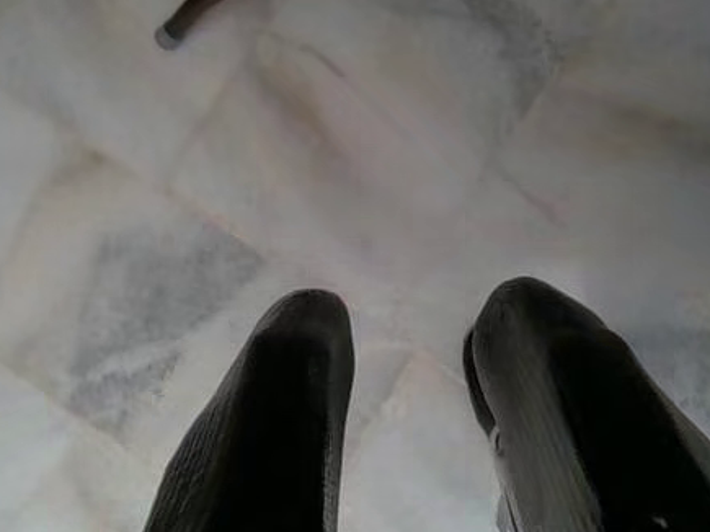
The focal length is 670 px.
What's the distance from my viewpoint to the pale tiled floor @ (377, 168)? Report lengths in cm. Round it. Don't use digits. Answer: Sixty-nine centimetres.
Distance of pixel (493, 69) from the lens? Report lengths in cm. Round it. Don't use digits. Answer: Sixty-eight centimetres.
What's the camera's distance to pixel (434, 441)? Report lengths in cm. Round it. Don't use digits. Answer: Sixty-six centimetres.
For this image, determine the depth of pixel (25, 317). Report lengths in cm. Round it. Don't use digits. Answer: Seventy-four centimetres.
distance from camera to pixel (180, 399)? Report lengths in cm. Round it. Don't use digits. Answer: Seventy-one centimetres.
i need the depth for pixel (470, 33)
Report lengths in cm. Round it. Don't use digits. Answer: Sixty-eight centimetres.
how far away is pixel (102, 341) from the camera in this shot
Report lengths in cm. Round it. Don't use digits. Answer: Seventy-two centimetres.
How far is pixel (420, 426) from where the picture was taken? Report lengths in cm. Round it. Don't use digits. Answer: Sixty-six centimetres.
